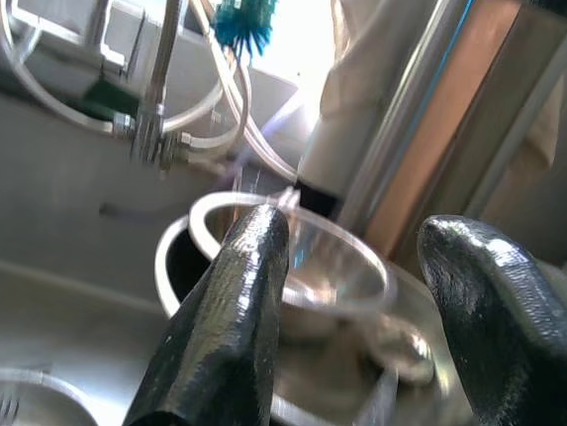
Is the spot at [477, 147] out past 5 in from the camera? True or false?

true

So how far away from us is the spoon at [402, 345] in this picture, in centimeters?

21.9

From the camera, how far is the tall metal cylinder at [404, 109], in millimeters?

324

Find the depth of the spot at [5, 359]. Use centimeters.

39.4

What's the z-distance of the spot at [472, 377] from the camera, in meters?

0.073

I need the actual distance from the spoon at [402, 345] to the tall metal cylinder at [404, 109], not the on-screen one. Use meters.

0.194

